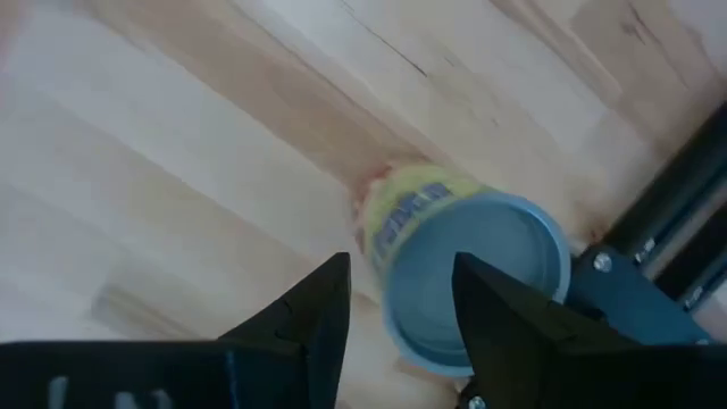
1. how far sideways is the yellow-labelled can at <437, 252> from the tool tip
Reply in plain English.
My estimate is 0.013 meters to the right.
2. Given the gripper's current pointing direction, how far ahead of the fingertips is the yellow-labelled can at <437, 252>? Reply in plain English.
It's 0.008 meters.
